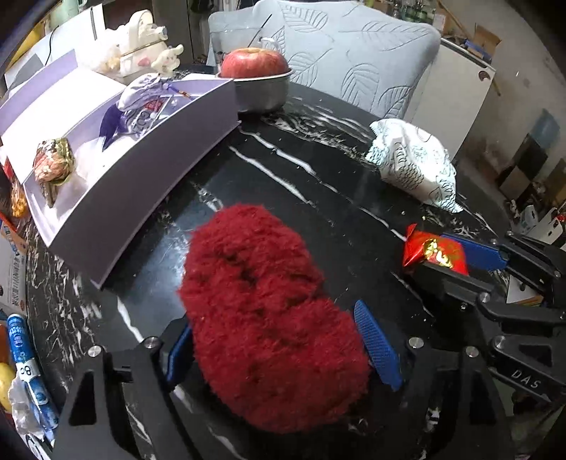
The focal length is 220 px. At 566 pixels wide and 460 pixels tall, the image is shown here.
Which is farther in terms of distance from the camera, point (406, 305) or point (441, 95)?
point (441, 95)

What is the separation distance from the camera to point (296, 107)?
0.249m

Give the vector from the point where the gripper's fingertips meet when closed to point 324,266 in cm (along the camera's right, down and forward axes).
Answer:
(2.7, -1.8, 0.3)

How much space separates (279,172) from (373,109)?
30.5 centimetres

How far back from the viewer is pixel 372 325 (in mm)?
86

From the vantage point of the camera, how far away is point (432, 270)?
99 mm

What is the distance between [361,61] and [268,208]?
0.390 m

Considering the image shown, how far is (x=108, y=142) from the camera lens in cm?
20.8

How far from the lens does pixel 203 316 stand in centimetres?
7.6

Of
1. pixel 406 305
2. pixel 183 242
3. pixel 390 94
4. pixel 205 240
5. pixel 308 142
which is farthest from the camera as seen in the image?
pixel 390 94

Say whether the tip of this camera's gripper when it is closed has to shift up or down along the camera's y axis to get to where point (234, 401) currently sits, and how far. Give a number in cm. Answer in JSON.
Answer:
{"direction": "down", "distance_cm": 2.4}

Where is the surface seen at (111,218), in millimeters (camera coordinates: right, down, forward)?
(-117, -14, 116)

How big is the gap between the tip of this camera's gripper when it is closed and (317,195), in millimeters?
82

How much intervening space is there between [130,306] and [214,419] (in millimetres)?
89

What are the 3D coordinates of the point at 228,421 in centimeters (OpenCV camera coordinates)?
(-2.9, 9.8, 8.4)

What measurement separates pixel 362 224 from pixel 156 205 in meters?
0.162

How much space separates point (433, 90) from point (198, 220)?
1.537 meters

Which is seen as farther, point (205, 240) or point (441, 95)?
point (441, 95)

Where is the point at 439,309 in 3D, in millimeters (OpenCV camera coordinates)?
(110, 49, 117)

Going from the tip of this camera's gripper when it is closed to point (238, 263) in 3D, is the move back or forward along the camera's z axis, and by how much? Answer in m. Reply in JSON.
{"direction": "back", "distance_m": 0.048}

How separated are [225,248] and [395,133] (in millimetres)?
156

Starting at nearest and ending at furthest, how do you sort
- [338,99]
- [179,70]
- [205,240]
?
[205,240]
[338,99]
[179,70]

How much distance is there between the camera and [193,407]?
86 mm

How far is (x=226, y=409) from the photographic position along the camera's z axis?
0.288ft

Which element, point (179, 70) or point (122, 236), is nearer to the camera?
point (122, 236)

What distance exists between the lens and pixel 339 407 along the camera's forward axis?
0.208 ft

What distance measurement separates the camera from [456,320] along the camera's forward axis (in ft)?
0.365
